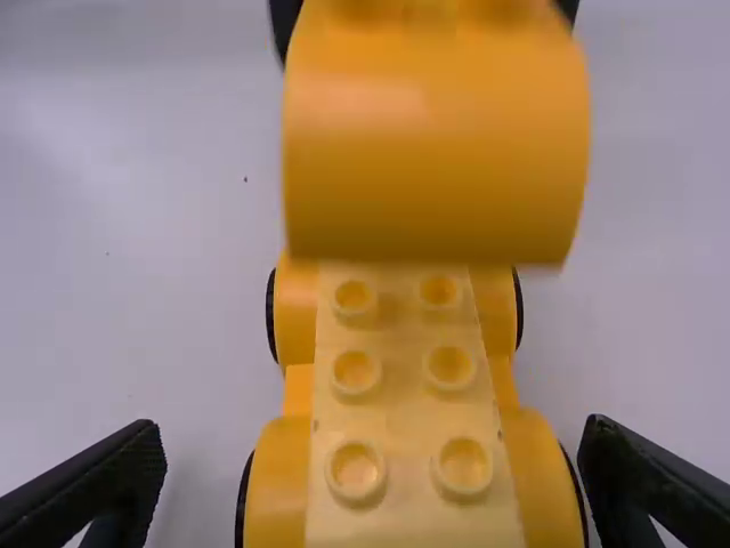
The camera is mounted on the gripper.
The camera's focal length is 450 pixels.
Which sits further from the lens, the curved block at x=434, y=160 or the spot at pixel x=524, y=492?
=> the spot at pixel x=524, y=492
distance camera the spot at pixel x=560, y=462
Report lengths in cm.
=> 7.3 centimetres
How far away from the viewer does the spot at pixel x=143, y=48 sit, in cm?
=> 26.2 centimetres
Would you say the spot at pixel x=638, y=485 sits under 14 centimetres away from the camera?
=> yes
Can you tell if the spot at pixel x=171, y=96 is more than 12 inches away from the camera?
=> no
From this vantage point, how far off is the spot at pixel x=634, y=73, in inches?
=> 8.5 inches
